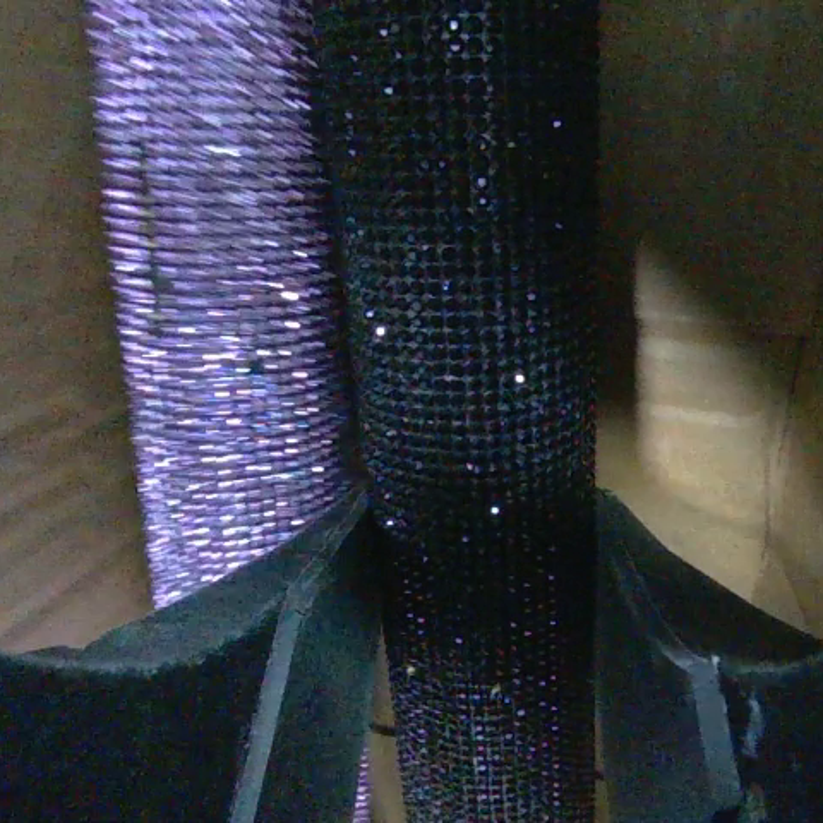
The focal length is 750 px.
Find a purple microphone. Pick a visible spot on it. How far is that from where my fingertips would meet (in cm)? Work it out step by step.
Where the fingertips would meet: pixel (488, 501), depth ≈ 14.9 cm
Purple microphone: pixel (220, 343), depth ≈ 13.3 cm
Forward = object depth − fingertip depth = 13.3 − 14.9 = -1.6 cm
Right of the fingertips ≈ -4.8 cm
Down from the fingertips ≈ -3.0 cm
Distance = √(forward² + right² + down²) = √((-1.6)² + (-4.8)² + (-3.0)²) = 5.9 cm
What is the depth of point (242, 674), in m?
0.071
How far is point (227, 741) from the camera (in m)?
0.068
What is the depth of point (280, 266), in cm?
13.3
